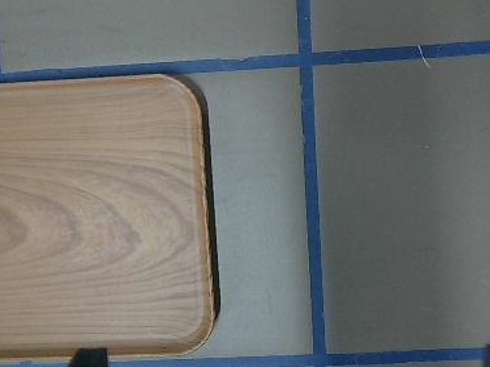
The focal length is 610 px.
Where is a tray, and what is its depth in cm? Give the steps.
Location: (16, 213)
Opposite edges: (10, 84), (24, 358)
Size in the image = sqrt((24 - 10)**2 + (358 - 84)**2) = 274 px
Actual size ~ 22.7 cm
Distance = focal length * actual size / size in the image = 610 * 22.7 / 274 = 50.5 cm
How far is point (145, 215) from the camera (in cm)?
49.0
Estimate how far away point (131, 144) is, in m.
0.483
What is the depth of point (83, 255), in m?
0.496
